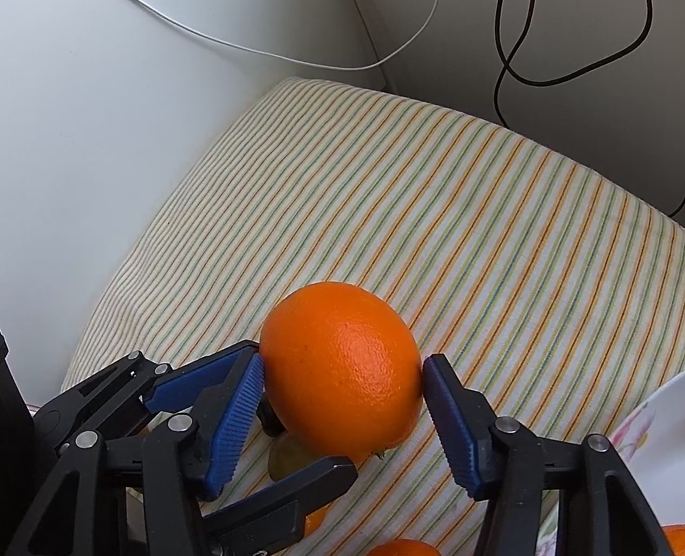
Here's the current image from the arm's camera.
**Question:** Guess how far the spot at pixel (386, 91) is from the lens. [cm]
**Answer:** Roughly 41.4 centimeters.

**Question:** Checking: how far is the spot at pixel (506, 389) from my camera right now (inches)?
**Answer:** Close to 5.0 inches.

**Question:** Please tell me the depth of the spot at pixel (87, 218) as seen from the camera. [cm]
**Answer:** Roughly 23.0 centimeters.

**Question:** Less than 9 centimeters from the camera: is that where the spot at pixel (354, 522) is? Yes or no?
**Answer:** No.

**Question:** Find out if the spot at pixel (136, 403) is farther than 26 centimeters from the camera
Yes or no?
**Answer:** No.

